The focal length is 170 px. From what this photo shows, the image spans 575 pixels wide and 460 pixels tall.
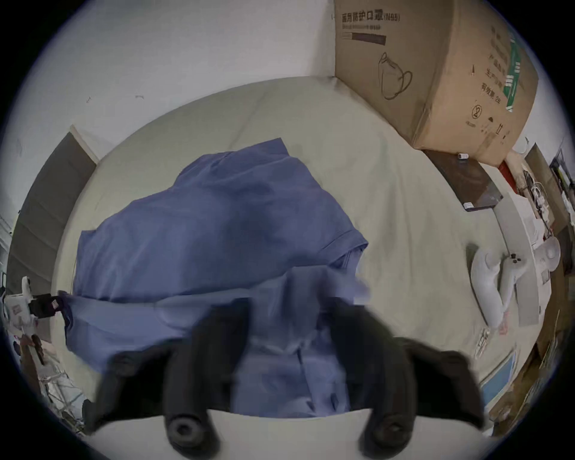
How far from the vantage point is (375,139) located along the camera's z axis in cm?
27.7

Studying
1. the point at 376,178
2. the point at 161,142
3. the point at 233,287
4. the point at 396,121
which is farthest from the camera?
the point at 161,142

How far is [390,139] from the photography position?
27.7cm

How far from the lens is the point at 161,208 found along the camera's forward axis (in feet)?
0.884

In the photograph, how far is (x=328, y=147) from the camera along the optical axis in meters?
0.266

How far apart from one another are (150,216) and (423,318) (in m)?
0.463

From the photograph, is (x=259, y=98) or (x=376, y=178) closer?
(x=376, y=178)

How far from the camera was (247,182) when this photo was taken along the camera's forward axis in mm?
262

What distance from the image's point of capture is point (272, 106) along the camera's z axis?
0.374 m

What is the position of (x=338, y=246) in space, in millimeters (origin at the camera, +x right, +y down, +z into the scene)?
(63, 20, 203)

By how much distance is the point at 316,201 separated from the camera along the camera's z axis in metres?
0.236

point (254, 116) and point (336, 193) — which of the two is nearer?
point (336, 193)

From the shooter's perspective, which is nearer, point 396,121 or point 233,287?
point 233,287

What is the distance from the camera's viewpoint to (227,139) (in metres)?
0.311

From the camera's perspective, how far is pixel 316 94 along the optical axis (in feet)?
1.328

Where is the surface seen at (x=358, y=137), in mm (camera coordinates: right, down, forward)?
(138, -180, 280)

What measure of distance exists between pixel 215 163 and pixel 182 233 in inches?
5.61

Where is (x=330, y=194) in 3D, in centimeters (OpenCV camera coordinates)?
(6.0, -5.0, 22.9)

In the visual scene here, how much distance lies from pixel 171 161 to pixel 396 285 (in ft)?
1.523

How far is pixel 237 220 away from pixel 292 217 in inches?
3.17

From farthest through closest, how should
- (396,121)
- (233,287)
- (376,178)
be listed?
(396,121) > (376,178) > (233,287)

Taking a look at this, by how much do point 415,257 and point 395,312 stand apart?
7.3 centimetres

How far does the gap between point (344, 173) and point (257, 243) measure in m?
0.163
